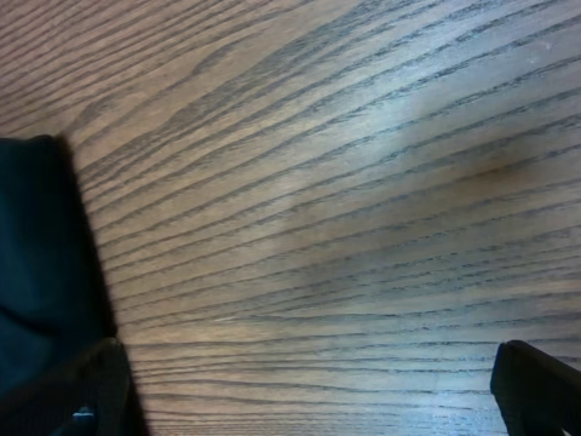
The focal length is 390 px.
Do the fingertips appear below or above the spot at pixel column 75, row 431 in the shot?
Above.
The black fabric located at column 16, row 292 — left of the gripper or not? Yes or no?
Yes.
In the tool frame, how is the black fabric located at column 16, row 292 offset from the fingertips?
0.146 m to the left, 0.043 m down and 0.087 m forward.
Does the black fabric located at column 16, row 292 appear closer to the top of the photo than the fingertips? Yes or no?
Yes.
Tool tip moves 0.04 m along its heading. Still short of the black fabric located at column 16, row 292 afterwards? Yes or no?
Yes.
